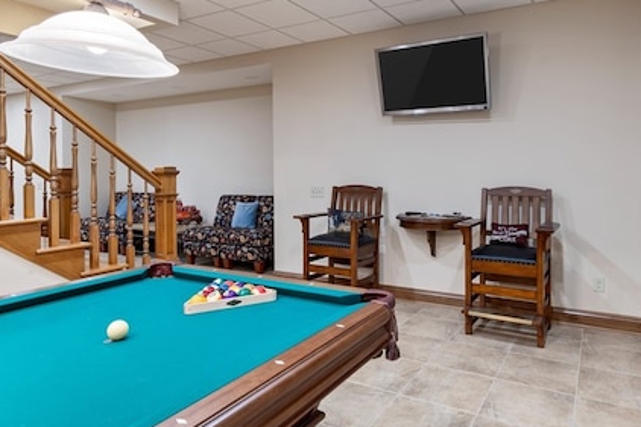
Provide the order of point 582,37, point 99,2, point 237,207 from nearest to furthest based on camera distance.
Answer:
point 99,2 < point 582,37 < point 237,207

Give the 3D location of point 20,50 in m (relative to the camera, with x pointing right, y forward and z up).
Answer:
(-1.08, 1.70, 0.60)

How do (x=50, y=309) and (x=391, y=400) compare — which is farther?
(x=391, y=400)

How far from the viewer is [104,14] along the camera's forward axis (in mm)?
1628

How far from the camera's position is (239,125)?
648 cm

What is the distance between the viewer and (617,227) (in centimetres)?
315

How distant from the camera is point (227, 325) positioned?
152 centimetres

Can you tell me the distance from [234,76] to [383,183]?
265 centimetres

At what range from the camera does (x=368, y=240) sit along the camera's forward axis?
412cm

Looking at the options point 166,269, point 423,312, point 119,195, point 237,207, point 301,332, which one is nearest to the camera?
point 301,332

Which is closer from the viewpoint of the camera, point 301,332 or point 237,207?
point 301,332

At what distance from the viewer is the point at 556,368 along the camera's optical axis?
2.66 meters

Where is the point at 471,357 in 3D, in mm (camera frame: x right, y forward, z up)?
(1015, 2884, -953)

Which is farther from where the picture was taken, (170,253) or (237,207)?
(237,207)

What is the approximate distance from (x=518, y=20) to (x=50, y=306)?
370 cm

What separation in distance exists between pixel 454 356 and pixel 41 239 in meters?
2.71

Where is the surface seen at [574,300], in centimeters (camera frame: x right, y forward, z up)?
(206, 338, -70)

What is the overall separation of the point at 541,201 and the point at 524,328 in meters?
1.01

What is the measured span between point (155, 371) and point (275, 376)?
33cm

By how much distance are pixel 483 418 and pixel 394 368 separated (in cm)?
70

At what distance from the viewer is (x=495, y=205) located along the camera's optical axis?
3557 millimetres

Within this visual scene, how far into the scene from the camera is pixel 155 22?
365 centimetres

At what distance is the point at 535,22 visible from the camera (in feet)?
11.0
